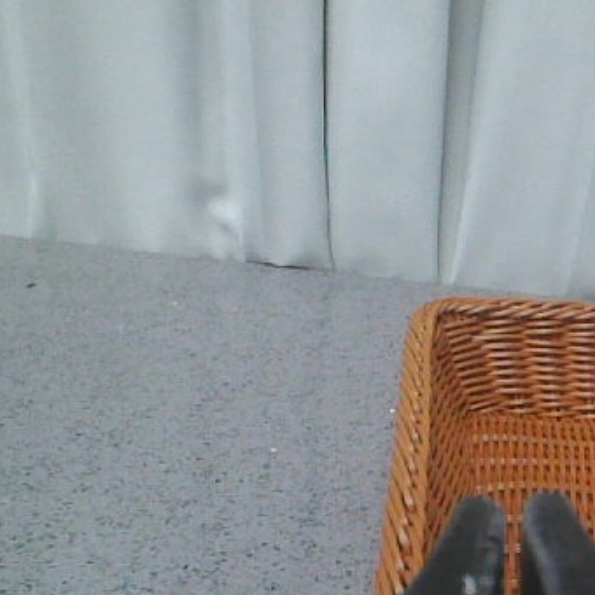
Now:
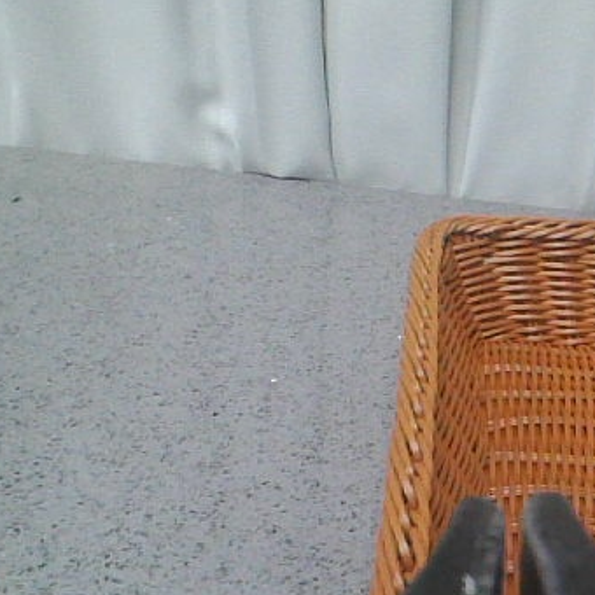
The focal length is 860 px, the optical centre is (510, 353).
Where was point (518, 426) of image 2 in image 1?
[505, 490]
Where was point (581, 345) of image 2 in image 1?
[565, 417]
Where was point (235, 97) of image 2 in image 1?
[240, 193]
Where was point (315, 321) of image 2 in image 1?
[313, 396]
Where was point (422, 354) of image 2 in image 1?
[416, 418]
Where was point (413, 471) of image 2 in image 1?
[408, 522]
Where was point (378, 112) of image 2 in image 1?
[375, 206]
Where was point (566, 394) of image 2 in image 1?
[550, 461]
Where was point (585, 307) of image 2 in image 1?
[568, 381]
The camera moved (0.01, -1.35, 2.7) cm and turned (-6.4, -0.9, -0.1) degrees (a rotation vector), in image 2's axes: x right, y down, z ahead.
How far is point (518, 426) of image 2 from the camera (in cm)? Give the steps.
Same point in image 1: (505, 490)
Lens distortion: small
Corrected for the turn = (505, 490) rotated by (6.4, 0.9, 0.1) degrees = (518, 393)
Shift in y = 393 - 426 = -33 px
Pixels from centre = 393 - 353 = 40 px
Depth = (focal length * move down - pixels from centre * move ahead) / shift = (860 * (-1.35) - 40 * 2.7) / (-33) = (-1161 - 108) / (-33) = -1269 / (-33) = 38.5 cm
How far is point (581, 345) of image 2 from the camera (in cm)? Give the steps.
Same point in image 1: (565, 417)
Lens distortion: small
Corrected for the turn = (565, 417) rotated by (6.4, 0.9, 0.1) degrees = (578, 321)
Shift in y = 321 - 345 = -24 px
Pixels from centre = 321 - 353 = -32 px
Depth = (focal length * move down - pixels from centre * move ahead) / shift = (860 * (-1.35) - (-32) * 2.7) / (-24) = (-1161 - (-86.4)) / (-24) = -1074.6 / (-24) = 44.8 cm
